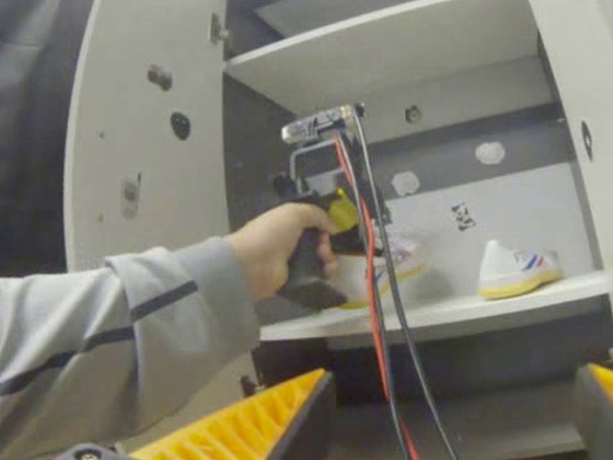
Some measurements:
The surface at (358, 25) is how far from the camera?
592 mm

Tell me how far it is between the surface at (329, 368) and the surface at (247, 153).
439 mm

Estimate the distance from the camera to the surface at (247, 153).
726 mm

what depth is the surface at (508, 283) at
483 mm

